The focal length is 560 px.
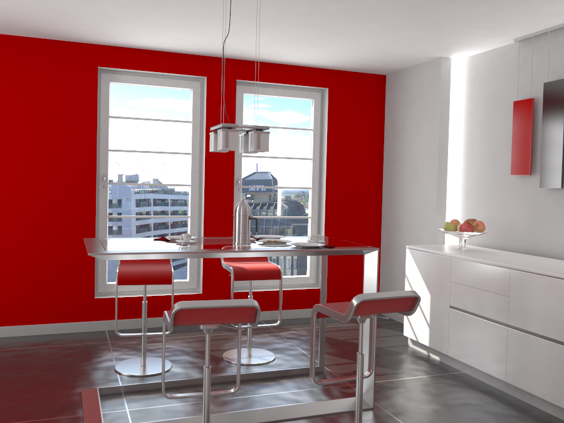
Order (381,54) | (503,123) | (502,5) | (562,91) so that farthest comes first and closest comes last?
(381,54) > (503,123) > (562,91) > (502,5)

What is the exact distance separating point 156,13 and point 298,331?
3.06 m

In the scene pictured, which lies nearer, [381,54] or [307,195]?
[381,54]

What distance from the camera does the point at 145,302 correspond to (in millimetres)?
4082

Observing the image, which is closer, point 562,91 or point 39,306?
point 562,91

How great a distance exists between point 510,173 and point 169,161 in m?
3.07

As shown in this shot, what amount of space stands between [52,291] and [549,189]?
422 cm

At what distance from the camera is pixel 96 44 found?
4.94 m

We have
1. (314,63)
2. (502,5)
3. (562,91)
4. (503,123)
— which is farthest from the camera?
(314,63)

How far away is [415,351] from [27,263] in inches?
135

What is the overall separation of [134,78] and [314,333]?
328cm

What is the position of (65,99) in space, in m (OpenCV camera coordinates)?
(-1.92, -0.99, 4.87)

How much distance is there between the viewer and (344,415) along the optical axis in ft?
11.0

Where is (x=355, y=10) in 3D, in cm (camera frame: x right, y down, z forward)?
(51, -140, 386)

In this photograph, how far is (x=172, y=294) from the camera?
3955 mm

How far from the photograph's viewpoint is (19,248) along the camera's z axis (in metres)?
4.80

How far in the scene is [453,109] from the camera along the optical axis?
532cm

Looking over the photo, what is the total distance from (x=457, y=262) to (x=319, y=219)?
6.60 ft

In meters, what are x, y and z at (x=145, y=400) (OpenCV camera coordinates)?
(-0.86, 1.19, 3.49)

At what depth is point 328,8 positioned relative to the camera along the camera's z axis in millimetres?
3824

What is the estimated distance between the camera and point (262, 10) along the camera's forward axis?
3.89 meters

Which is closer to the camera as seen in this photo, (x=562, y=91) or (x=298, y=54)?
(x=562, y=91)

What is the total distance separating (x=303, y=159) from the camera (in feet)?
19.2
